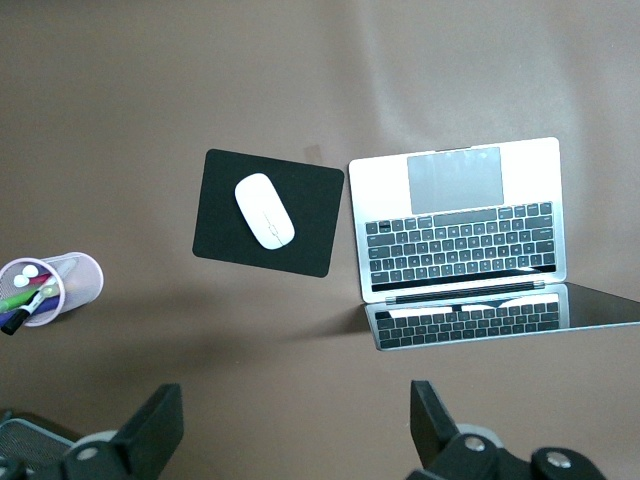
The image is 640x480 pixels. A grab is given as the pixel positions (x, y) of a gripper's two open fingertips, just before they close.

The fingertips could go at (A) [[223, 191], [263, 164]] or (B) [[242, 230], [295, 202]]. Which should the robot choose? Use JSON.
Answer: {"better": "B", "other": "slips"}

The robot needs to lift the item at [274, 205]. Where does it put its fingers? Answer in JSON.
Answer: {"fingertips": [[242, 223], [288, 199]]}

